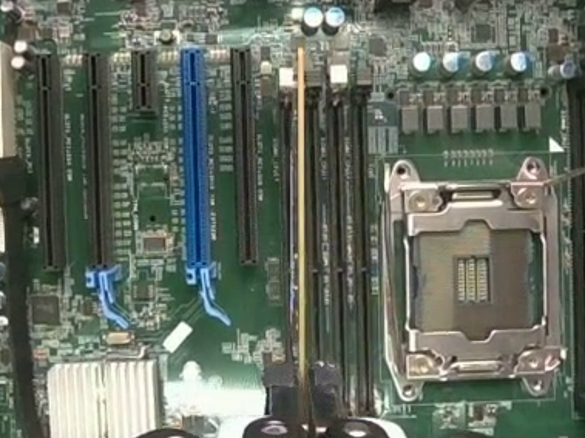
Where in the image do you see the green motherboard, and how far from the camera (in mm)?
(155, 108), 248 mm

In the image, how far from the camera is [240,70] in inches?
9.89

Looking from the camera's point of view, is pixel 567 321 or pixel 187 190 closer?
pixel 187 190

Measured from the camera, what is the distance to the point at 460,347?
0.269 m

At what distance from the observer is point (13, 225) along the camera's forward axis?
0.795 feet

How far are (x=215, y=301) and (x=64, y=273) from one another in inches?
2.63

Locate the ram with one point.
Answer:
(303, 215)

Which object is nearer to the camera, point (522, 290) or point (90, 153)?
point (90, 153)

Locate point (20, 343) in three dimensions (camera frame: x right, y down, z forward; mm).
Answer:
(-115, 53, 255)

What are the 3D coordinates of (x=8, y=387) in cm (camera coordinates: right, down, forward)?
(-12.4, 7.4, 26.3)

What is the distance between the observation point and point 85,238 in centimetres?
26.0

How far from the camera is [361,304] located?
0.267 m

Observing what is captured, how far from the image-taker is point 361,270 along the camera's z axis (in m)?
0.266

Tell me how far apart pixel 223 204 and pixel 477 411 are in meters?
0.144

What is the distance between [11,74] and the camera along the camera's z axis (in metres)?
0.246

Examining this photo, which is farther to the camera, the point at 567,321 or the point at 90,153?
the point at 567,321

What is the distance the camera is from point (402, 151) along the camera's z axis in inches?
10.44

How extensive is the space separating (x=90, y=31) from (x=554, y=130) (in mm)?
207

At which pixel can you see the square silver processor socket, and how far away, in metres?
[473, 269], 0.269 metres

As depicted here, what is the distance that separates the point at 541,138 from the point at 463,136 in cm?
3.4
